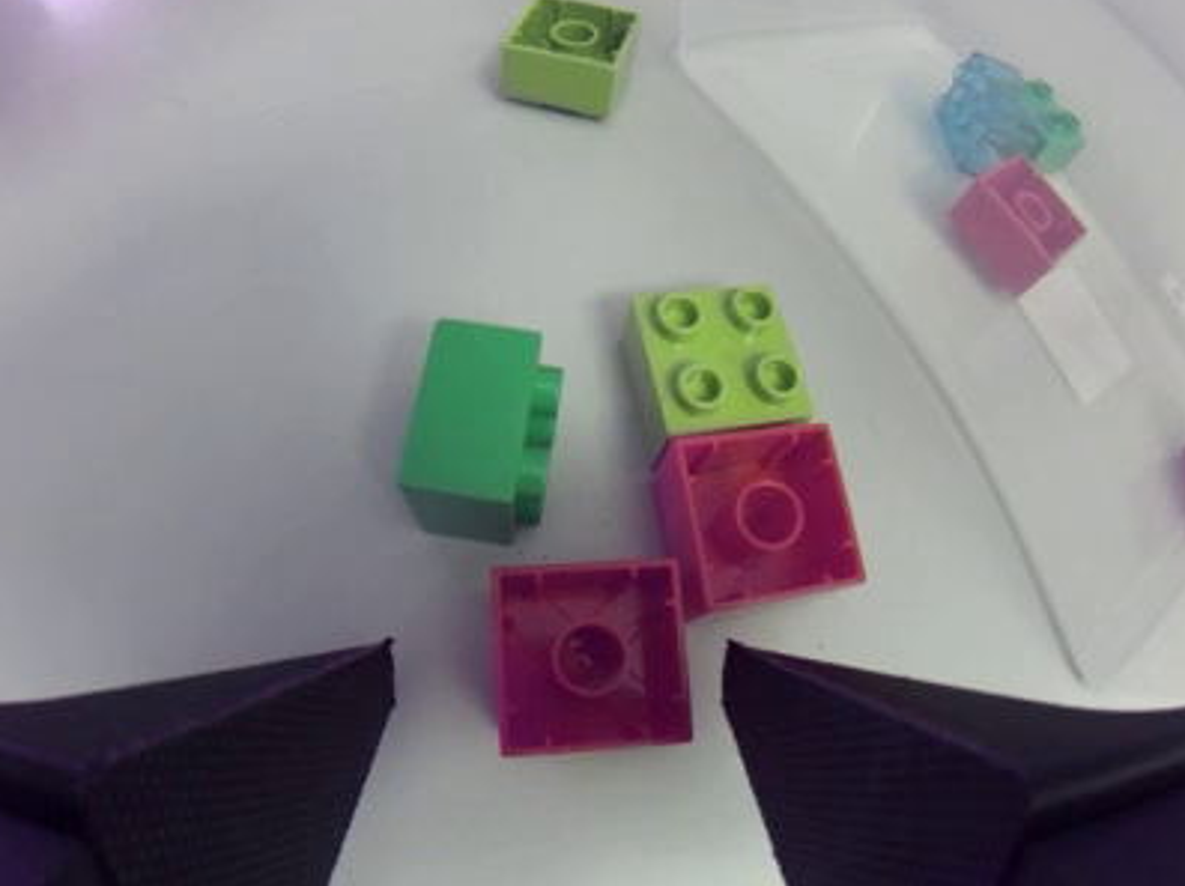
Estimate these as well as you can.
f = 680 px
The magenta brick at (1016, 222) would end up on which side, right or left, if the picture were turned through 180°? left
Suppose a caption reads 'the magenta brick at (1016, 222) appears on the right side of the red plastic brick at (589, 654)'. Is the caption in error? no
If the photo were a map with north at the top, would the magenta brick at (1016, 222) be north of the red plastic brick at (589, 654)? yes
